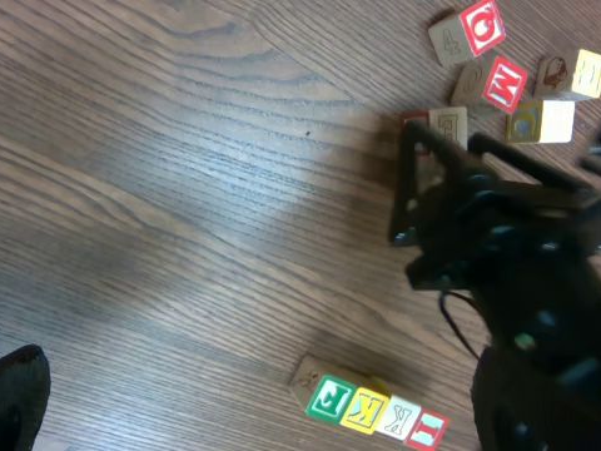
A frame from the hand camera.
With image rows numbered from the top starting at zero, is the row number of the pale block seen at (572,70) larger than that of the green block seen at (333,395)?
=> No.
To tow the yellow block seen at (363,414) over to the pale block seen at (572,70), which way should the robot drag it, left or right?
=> Right.
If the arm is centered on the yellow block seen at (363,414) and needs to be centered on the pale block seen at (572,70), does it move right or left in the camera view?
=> Right.
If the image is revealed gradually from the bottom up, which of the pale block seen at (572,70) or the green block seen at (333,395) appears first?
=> The green block.
